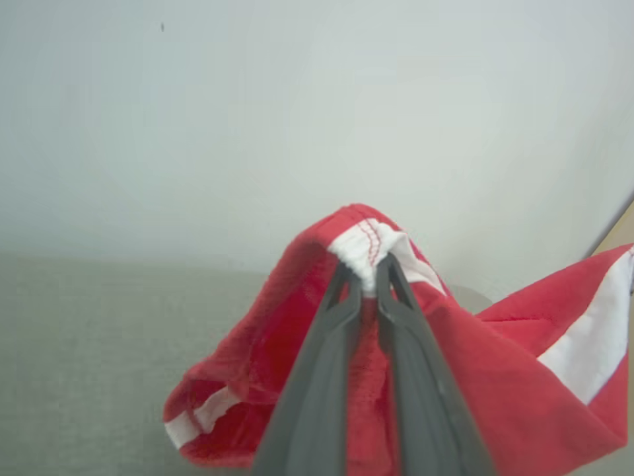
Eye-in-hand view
From the lens, point (72,257) is about 20 inches away.
From the lens, point (176,172) is about 20 inches away.
The depth of point (537,215) is 35 inches.
Measured from the camera, point (237,138) is 21 inches away.
Measured from the camera, point (115,130) is 18 inches away.
